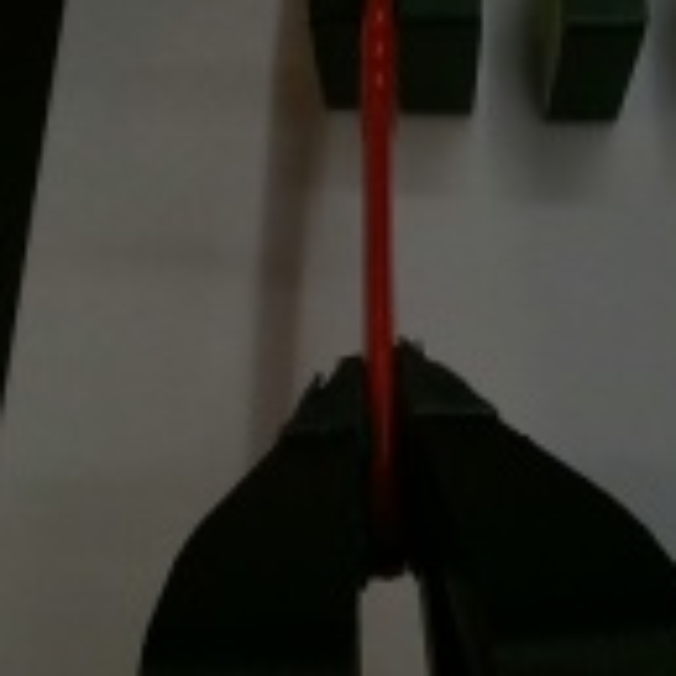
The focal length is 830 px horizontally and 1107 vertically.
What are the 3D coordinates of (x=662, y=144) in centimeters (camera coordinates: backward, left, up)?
(-22.7, -9.0, 4.0)

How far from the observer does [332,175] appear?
23.8cm

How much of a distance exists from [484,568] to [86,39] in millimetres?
220

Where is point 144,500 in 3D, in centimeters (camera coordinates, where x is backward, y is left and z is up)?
(-22.2, 5.2, -3.3)

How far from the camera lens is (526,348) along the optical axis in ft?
0.717

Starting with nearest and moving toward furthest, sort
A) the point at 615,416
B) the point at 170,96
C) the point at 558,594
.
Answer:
the point at 558,594, the point at 615,416, the point at 170,96

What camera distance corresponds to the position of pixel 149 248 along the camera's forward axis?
0.239 meters

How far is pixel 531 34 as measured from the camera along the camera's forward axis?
0.785 feet

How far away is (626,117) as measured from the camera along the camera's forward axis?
0.755 ft

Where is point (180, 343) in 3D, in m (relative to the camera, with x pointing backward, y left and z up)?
(-0.231, 0.044, -0.001)

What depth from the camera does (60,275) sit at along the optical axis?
241 millimetres

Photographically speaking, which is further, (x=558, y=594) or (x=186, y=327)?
(x=186, y=327)

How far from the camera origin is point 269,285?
0.233 meters

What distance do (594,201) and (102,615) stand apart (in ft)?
0.511

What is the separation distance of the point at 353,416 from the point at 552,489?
3.0 cm

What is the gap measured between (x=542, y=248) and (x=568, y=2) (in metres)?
0.051

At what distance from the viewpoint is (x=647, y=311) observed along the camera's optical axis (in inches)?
8.54

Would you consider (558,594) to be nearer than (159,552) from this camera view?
Yes

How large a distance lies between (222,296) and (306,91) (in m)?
0.053

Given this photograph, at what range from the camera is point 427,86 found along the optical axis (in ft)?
0.738

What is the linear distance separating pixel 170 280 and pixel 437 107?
0.085 m

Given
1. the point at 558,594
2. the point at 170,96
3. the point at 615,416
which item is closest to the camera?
the point at 558,594
